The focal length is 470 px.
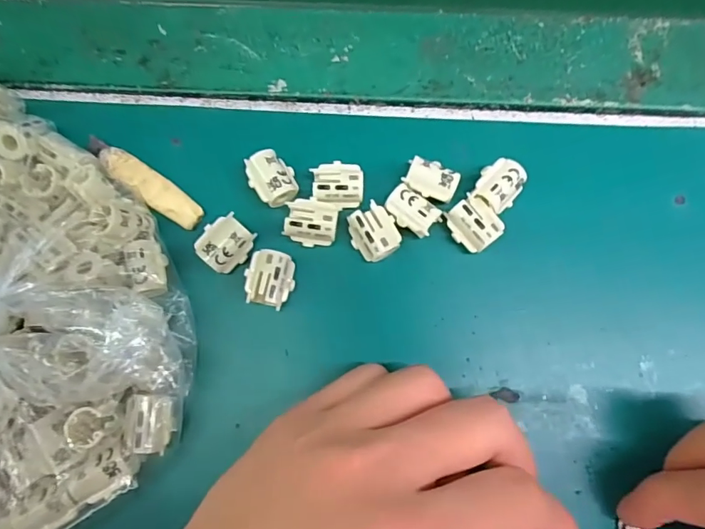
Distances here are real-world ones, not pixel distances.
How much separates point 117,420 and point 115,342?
38mm

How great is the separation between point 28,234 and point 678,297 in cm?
26.8

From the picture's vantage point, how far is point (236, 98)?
0.223 meters

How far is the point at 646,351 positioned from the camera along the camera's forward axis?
0.201 m

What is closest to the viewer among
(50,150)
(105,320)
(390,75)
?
(105,320)

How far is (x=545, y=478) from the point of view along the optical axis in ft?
0.618

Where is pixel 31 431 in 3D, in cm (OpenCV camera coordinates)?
(-11.9, 6.2, 17.5)

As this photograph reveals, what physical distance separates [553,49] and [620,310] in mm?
126

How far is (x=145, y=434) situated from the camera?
18.0 cm

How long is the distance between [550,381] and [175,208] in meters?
0.176

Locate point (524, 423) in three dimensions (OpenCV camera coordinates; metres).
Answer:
(0.070, 0.065, 0.193)

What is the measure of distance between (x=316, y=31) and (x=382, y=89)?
0.144ft

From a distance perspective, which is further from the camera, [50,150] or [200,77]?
[200,77]

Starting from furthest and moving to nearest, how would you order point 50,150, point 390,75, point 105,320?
point 390,75 → point 50,150 → point 105,320

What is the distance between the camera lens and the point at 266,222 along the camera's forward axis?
20.7cm

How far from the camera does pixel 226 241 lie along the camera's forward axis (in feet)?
0.637

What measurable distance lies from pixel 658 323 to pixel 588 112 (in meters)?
0.101

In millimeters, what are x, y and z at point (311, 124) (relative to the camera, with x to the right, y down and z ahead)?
(-19, -65, 220)

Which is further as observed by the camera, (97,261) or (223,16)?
(223,16)

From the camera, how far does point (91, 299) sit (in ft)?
0.577

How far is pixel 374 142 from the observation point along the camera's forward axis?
0.221 m

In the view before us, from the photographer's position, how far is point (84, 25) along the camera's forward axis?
0.226 m

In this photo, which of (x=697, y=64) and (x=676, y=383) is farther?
(x=697, y=64)
